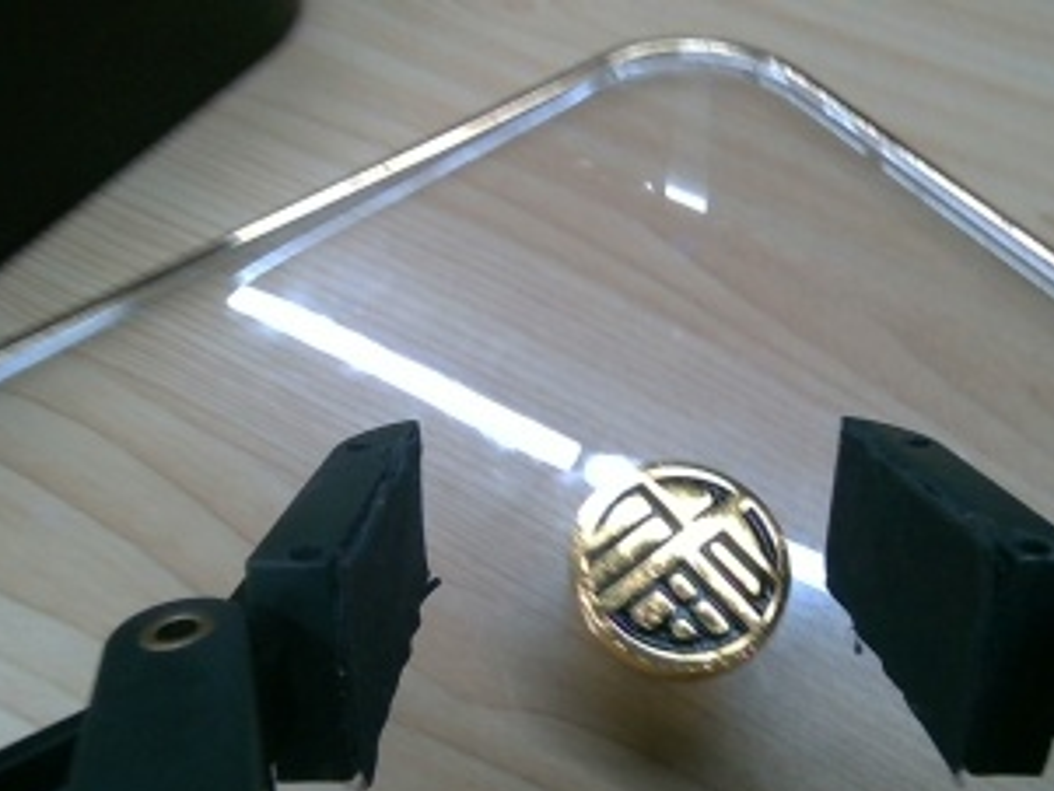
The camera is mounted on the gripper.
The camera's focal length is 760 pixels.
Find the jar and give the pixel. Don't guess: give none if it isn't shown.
none
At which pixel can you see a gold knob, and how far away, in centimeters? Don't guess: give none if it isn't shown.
(681, 568), 13.5 cm
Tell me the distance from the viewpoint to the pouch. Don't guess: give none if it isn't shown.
none
